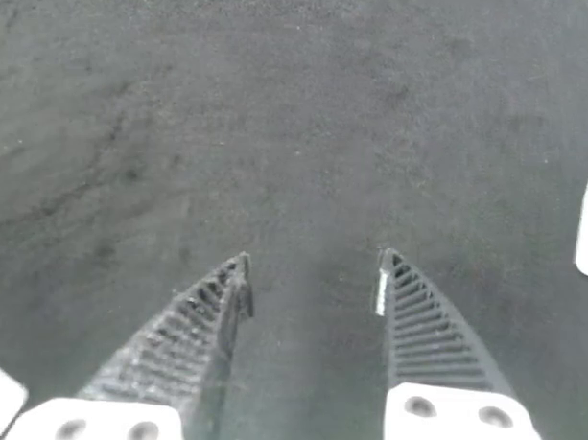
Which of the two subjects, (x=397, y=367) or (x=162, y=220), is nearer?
(x=397, y=367)

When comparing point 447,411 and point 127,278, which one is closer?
point 447,411

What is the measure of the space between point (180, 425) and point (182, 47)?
170 millimetres

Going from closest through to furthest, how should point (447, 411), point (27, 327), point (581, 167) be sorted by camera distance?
point (447, 411) < point (27, 327) < point (581, 167)

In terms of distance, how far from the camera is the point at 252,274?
0.17 meters

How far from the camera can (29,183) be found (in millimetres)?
178

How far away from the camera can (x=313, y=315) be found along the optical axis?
0.17 metres

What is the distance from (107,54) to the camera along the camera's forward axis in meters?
0.20

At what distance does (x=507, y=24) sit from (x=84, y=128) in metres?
0.20

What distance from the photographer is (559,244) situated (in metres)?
0.18

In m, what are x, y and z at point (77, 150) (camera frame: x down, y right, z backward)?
(-0.029, -0.091, -0.182)

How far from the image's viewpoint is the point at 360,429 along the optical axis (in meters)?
0.15

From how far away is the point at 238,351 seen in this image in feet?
0.53

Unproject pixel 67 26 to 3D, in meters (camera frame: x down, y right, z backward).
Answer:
(-0.089, -0.104, -0.200)

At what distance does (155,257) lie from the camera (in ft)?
0.56

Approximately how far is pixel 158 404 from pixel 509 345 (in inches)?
5.30

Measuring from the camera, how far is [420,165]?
0.18 m

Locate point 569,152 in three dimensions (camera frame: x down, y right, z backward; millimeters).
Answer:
(-29, 119, -189)

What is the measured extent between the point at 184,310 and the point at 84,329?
0.08 meters

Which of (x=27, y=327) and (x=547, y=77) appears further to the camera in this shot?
(x=547, y=77)

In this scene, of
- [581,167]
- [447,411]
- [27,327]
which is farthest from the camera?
[581,167]

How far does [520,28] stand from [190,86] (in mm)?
157

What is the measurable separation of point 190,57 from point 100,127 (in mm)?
51
